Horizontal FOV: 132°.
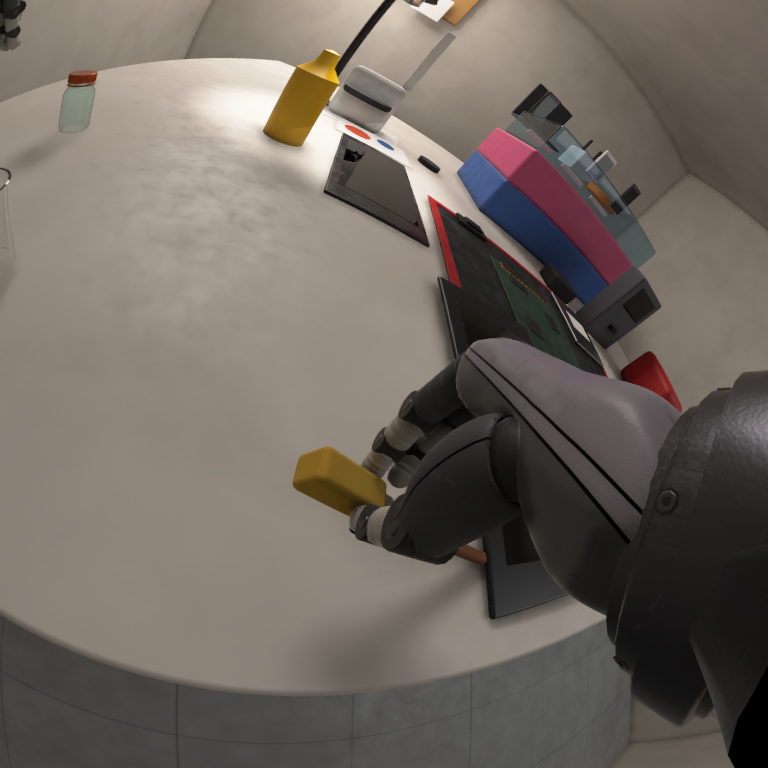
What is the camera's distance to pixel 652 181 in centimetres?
221.0

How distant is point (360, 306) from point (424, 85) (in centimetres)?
280.9

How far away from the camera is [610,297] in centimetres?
99.6

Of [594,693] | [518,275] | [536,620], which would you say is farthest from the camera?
[594,693]

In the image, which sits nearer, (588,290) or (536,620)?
(536,620)

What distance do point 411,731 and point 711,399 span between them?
4.226 feet

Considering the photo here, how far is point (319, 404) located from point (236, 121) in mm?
655

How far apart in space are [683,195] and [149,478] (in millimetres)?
4294

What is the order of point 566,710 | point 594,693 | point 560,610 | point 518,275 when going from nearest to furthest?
point 560,610
point 518,275
point 566,710
point 594,693

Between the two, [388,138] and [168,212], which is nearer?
[168,212]

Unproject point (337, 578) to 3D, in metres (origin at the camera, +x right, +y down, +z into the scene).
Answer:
(-0.031, 0.132, 0.197)

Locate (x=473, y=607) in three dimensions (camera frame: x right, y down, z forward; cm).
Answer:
(7.8, 19.5, 23.8)

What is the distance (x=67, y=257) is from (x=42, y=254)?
0.03 m

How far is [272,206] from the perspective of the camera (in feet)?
1.26

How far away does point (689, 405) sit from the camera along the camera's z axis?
1814 millimetres

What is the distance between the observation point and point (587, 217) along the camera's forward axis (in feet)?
3.50

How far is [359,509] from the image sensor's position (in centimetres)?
14.8

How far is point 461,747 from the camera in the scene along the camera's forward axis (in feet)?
2.17

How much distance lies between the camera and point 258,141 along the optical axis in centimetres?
48.0

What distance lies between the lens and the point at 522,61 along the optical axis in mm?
1616

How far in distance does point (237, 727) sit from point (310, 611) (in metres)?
0.86

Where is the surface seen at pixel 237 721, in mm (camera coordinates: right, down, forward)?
(-378, 871, 476)

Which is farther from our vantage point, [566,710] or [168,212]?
[566,710]
